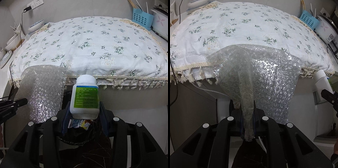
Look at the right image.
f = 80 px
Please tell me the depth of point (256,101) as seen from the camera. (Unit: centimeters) ~13.3 cm.
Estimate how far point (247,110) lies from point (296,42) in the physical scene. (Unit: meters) ~0.286 m.
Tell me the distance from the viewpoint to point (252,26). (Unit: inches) ~8.1 in.
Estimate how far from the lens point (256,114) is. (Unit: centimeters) ~8.4 cm.
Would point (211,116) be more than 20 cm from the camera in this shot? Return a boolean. True
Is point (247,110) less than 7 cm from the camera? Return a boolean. False
